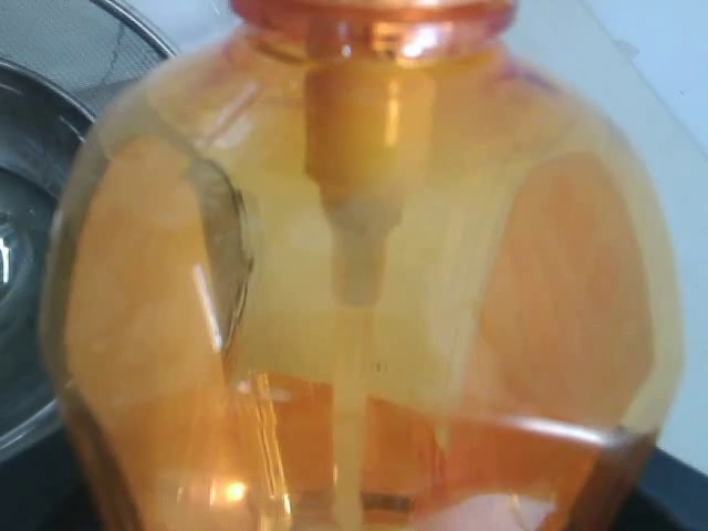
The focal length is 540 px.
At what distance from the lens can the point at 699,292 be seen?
379mm

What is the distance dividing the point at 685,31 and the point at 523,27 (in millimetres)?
125

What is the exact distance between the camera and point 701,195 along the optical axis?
0.425 meters

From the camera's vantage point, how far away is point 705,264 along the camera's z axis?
1.289 ft

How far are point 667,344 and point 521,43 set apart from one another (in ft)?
0.780

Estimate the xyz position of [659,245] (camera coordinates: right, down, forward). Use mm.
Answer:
(216, 2, 388)

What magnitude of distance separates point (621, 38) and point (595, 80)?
0.064 meters

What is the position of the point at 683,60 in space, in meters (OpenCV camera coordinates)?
(0.262, -0.144, 0.436)

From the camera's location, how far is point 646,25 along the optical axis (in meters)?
0.446

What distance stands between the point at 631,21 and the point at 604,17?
23 mm

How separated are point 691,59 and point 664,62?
21mm

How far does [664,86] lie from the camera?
45.6 centimetres

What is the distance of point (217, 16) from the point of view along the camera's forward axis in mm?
320

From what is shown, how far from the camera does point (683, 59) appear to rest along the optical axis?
43.5cm

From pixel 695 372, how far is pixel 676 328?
0.096 feet

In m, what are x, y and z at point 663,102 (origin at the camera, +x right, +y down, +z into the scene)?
(0.259, -0.116, 0.459)

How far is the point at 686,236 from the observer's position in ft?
1.308

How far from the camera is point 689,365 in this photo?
349mm
